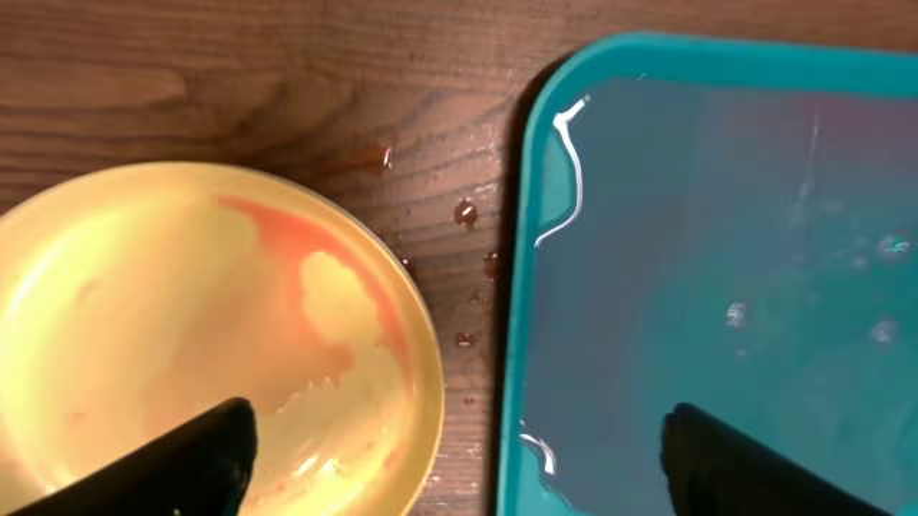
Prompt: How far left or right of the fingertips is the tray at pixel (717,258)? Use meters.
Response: 0.124 m to the right

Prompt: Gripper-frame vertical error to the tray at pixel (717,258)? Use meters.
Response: 0.025 m down

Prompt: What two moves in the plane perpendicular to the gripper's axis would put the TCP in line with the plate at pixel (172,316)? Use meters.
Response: 0.119 m to the left, 0.033 m down

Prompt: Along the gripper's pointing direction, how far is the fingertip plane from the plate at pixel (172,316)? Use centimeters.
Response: about 9.0 cm

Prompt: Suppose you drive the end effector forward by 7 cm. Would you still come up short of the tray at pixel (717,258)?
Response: yep

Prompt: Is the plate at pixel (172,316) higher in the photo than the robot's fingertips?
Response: yep

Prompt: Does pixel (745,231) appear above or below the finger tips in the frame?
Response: above

